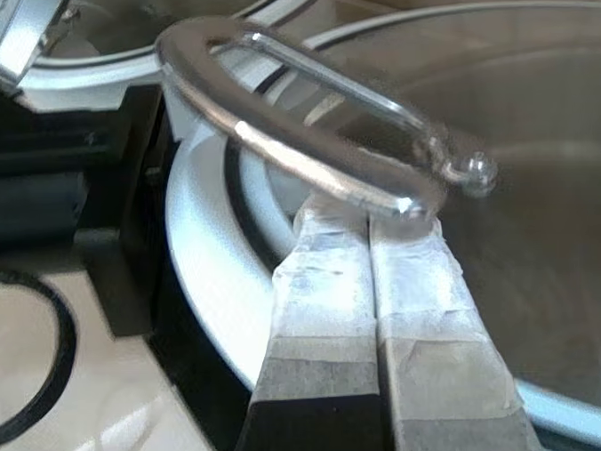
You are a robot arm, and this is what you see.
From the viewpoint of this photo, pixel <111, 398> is 358 mm away.
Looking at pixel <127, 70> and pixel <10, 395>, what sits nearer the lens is pixel <10, 395>.
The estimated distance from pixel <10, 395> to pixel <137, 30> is 389 mm.
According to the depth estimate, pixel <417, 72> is 313 mm from the camera.
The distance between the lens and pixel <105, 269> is 189 mm.
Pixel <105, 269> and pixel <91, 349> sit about 228 mm from each other.
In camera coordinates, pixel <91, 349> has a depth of 392 mm.
